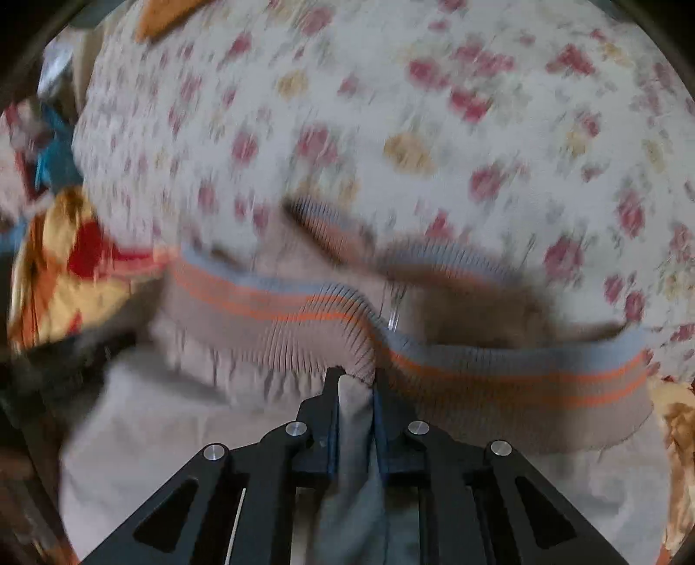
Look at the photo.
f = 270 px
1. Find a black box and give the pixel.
I can't see the black box here.
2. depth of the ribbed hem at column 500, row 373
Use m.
0.109 metres
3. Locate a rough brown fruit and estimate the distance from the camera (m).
There isn't a rough brown fruit in this view.
